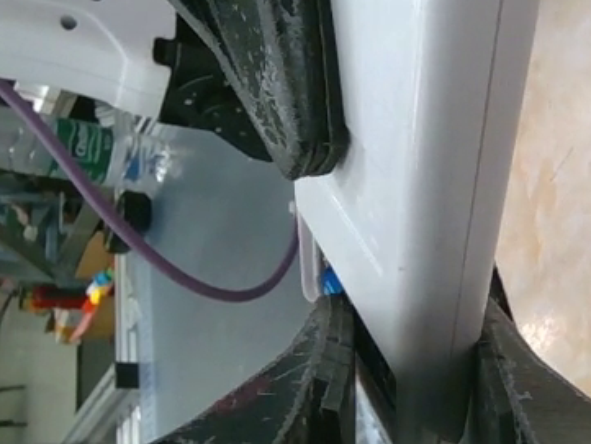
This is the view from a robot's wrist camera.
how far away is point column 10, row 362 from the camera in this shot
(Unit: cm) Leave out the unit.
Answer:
467.6
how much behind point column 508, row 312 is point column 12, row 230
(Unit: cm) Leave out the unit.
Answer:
354.0
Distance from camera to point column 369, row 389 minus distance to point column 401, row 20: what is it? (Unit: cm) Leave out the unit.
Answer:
5.1
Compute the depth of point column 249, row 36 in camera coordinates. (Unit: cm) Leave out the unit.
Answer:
10.9
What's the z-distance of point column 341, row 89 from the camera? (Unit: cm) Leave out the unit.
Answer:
10.4
